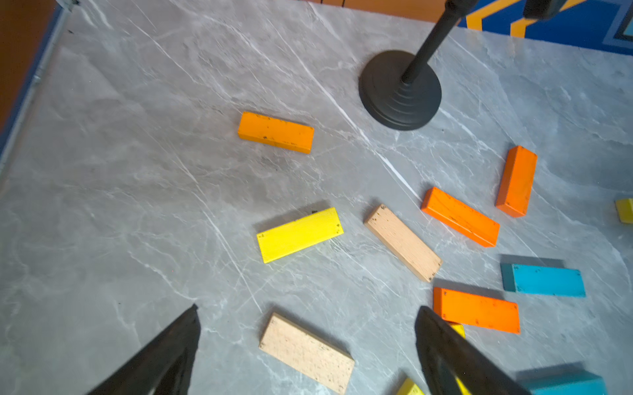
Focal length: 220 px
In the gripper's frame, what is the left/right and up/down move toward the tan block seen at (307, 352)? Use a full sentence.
The sideways and vertical offset from the gripper's axis to the tan block seen at (307, 352) is 3 mm to the left and 129 mm down.
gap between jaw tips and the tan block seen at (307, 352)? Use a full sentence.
From the fingertips, the distance to the tan block seen at (307, 352) comes to 142 mm.
